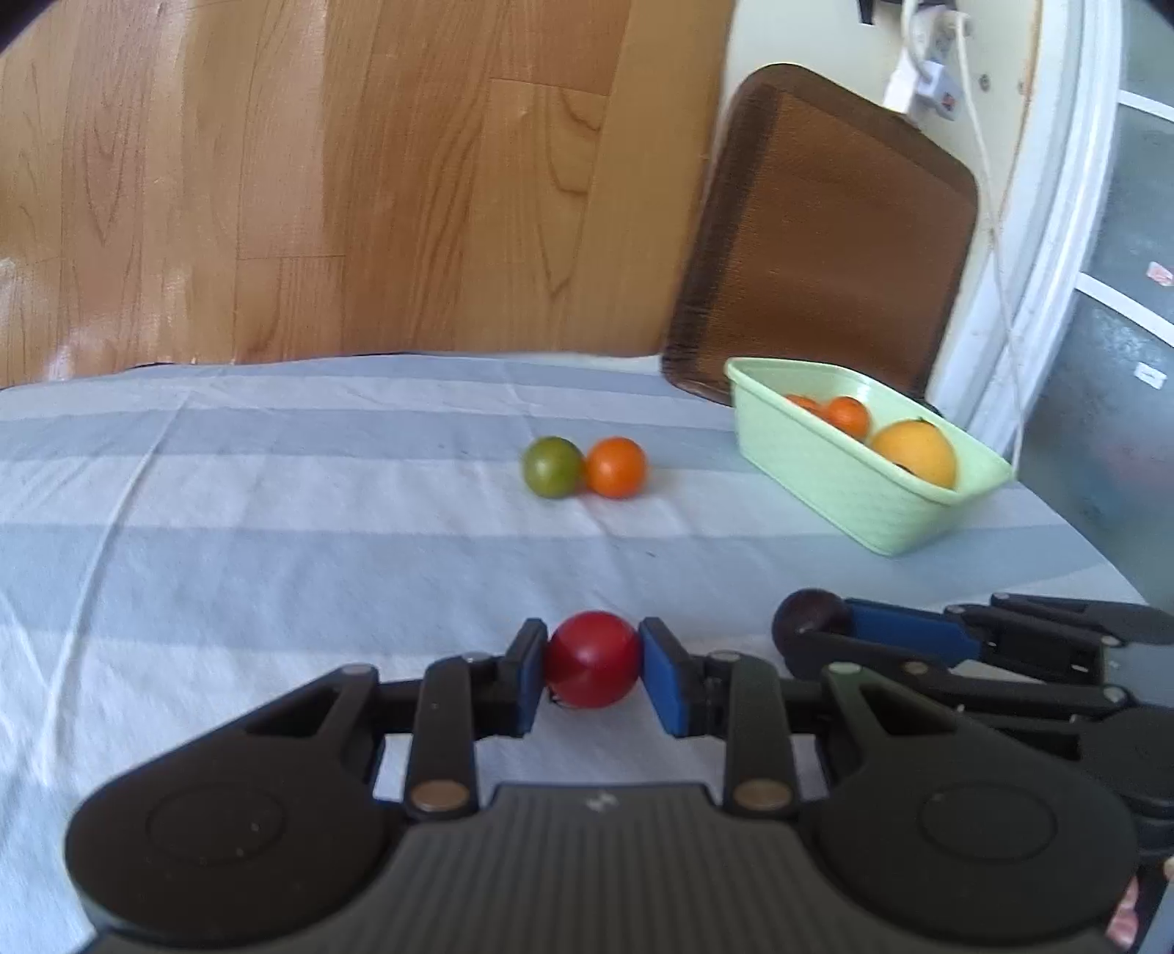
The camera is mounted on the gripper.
please estimate depth for the green tomato at (552, 461)
Answer in cm. No need to be exact.
Answer: 24 centimeters
What is the Euclidean distance between the green tomato at (552, 461) and the orange tomato at (617, 465)? Answer in cm. No need to be exact.
Answer: 3 centimeters
How much distance separates the camera from the red tomato at (593, 654)? Answer in cm. No need to be exact.
Answer: 14 centimeters
